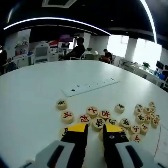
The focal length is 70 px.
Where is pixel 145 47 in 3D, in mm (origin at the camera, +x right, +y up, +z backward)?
(3457, 2290, -2840)

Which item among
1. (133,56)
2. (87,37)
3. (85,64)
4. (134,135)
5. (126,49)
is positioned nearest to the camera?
(134,135)

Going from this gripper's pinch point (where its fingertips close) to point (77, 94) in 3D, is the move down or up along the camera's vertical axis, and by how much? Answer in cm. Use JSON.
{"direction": "up", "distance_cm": 2.9}

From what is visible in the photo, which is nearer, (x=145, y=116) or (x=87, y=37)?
(x=145, y=116)

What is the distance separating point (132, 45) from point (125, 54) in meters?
0.894

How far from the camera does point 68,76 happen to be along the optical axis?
34.2 cm

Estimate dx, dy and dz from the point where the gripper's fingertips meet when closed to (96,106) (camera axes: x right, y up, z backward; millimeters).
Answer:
(19, 3, -61)

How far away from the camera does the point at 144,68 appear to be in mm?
2152

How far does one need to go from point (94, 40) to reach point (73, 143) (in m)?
7.033

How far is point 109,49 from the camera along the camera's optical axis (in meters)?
4.816

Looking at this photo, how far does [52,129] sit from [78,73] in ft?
1.071

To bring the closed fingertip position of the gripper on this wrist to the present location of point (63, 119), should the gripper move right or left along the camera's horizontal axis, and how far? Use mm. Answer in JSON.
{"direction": "left", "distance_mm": 55}

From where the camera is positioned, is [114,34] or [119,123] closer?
[119,123]

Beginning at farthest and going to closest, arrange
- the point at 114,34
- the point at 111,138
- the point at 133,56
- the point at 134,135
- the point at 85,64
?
the point at 114,34 → the point at 133,56 → the point at 85,64 → the point at 134,135 → the point at 111,138

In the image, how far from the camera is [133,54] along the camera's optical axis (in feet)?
11.615

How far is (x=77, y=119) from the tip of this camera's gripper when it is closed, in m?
0.030

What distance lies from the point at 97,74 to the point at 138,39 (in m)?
4.983

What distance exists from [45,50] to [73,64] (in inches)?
71.76

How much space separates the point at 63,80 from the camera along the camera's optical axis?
0.305m

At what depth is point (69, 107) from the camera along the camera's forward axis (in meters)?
0.171

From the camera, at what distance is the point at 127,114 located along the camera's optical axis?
0.512 ft

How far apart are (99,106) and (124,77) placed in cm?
36.8

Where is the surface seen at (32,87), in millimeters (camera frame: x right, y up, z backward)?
(-197, -7, -232)

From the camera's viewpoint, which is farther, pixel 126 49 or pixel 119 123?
pixel 126 49

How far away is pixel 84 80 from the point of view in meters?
0.320

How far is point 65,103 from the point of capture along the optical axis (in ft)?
0.547

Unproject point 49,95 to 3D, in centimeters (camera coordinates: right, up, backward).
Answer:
(-10.4, -3.2, -20.4)
